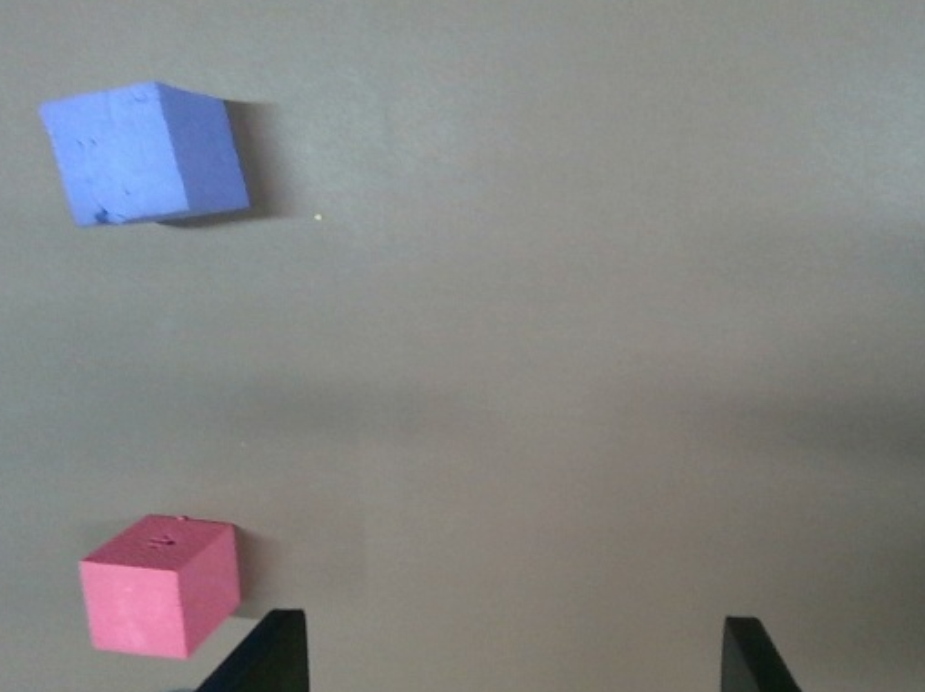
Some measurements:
Q1. Bucketing x into two bins where bin 0 is the left half, which does the purple-blue cube located at (146,151) fall in, column 0 or column 1?
A1. column 0

Q2. Which vertical rule-of-thirds line is the red-pink cube located at (162,587) nearer to: right or left?
A2. left

